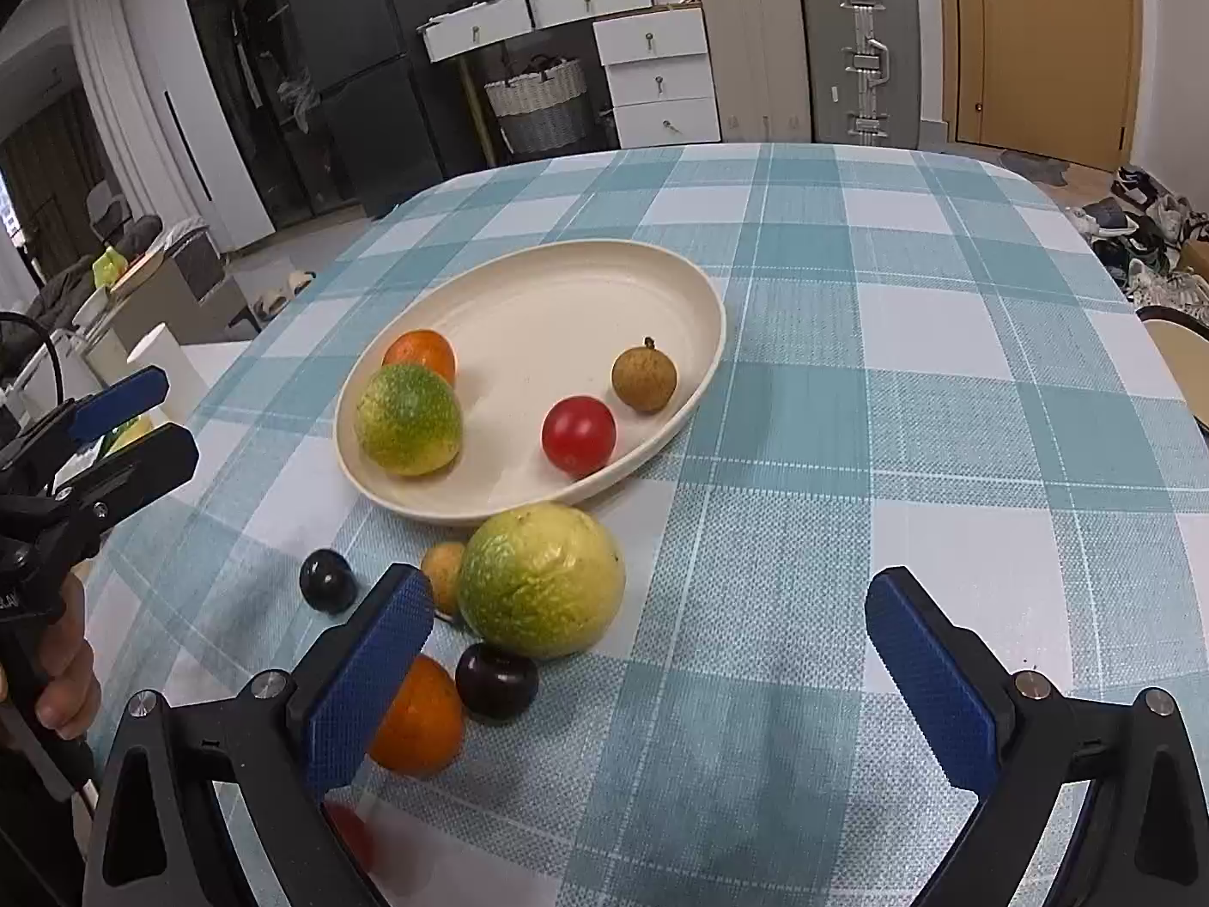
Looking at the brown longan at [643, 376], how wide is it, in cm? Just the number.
3.0

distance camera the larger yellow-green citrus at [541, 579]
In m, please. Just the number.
0.142

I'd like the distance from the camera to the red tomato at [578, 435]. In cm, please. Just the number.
20.6

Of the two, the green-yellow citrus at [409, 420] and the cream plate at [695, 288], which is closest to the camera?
green-yellow citrus

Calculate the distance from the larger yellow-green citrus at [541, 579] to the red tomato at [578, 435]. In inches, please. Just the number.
3.0

